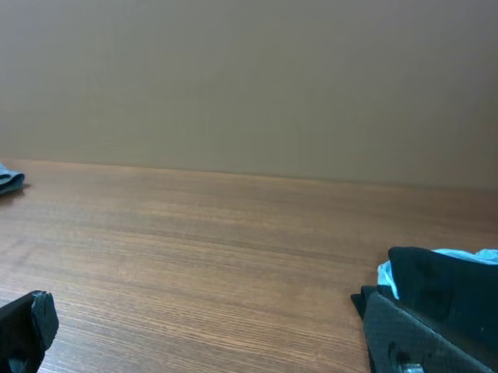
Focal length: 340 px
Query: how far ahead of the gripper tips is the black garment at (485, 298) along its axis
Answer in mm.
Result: 163 mm
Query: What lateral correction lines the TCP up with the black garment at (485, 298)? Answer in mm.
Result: 248 mm right
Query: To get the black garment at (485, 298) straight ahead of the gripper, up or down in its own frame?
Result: down
